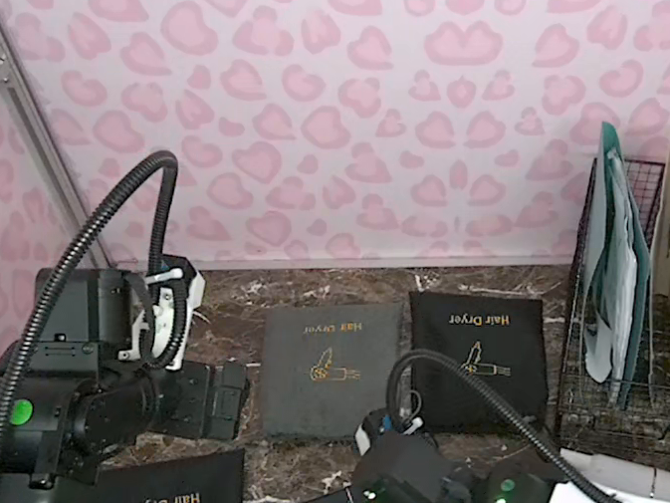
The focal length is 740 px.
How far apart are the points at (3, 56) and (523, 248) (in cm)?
79.8
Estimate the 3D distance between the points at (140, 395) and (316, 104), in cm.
62.2
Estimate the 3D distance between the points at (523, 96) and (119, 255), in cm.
72.5
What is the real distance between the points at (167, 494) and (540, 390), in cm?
51.9
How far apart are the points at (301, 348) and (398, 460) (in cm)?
55.4
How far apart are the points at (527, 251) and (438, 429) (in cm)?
39.1
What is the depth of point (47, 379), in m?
0.495
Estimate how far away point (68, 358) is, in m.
0.495
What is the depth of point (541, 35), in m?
0.981
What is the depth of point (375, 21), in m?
0.967
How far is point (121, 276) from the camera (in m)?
0.528
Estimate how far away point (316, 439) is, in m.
1.022
